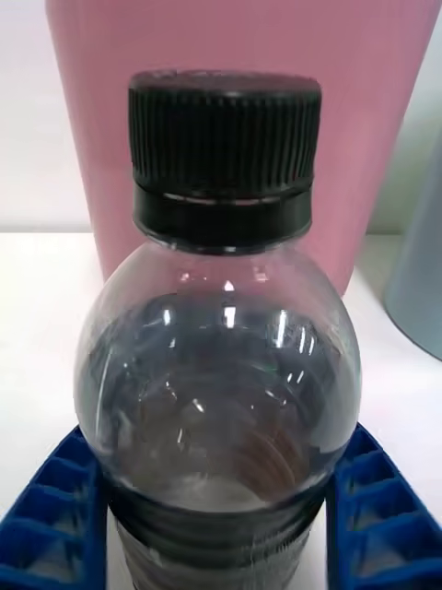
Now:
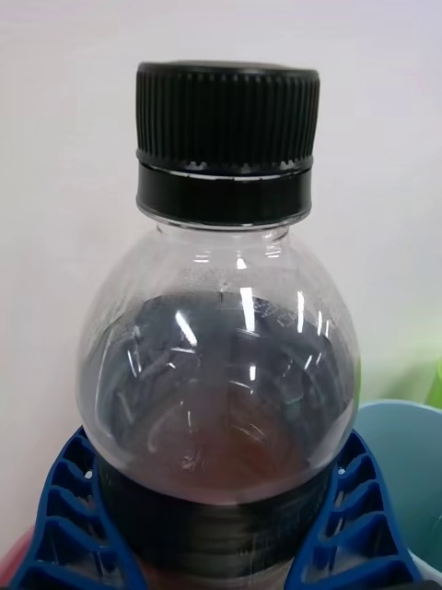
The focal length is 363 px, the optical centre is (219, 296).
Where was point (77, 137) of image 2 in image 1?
out of view
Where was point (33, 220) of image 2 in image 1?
out of view
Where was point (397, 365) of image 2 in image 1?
out of view
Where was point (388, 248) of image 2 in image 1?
out of view
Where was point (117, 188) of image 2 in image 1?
out of view
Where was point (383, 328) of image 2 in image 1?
out of view
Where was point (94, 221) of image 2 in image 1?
out of view
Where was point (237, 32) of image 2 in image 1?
out of view
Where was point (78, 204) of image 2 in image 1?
out of view
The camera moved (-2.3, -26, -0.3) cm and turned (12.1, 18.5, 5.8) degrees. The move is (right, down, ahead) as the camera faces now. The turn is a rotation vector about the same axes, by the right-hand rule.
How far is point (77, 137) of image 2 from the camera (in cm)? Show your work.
In image 1: out of view, so can't triangulate
Depth by eye ~ 22.6 cm
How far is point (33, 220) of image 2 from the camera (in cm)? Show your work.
In image 1: out of view, so can't triangulate
Depth by eye ~ 23.7 cm
